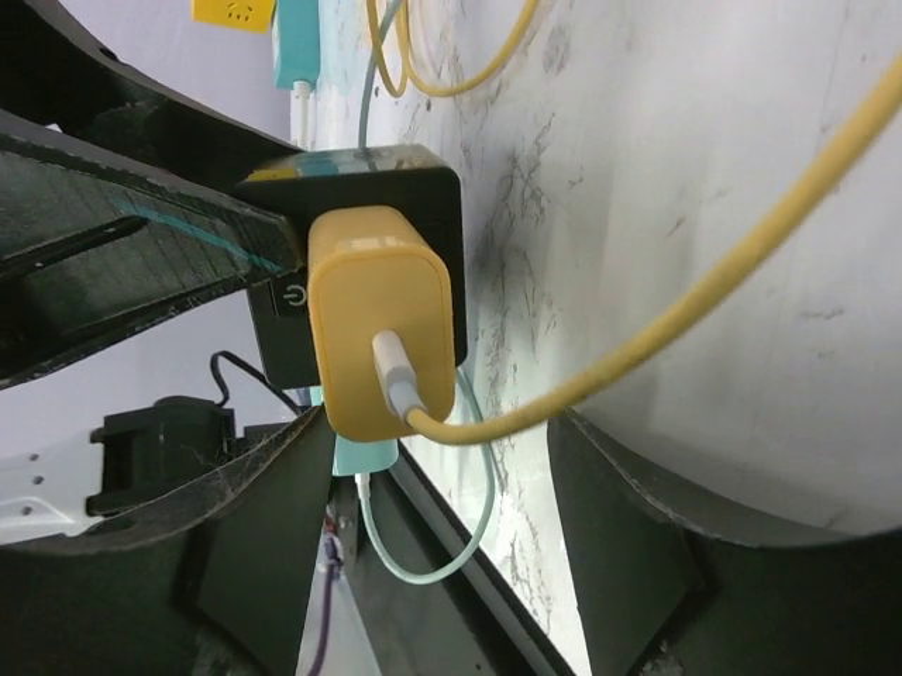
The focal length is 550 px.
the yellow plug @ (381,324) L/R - Left.
